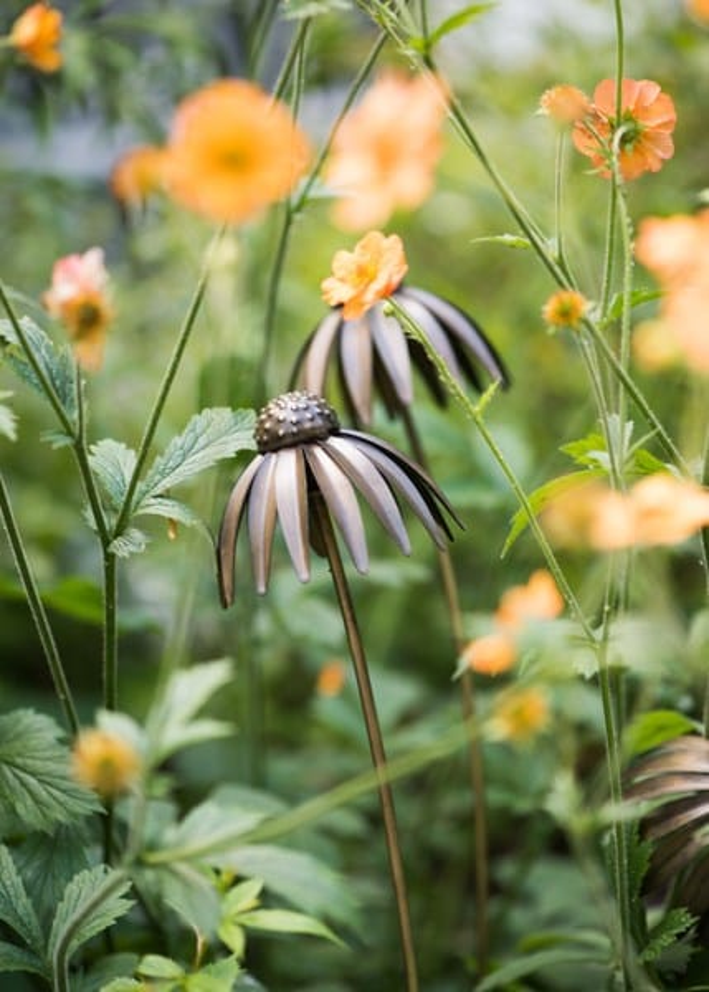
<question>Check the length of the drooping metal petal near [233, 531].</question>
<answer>About 5.4 centimetres.</answer>
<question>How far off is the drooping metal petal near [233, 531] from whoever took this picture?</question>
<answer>About 63.1 centimetres.</answer>
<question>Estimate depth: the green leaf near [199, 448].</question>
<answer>About 67.6 centimetres.</answer>
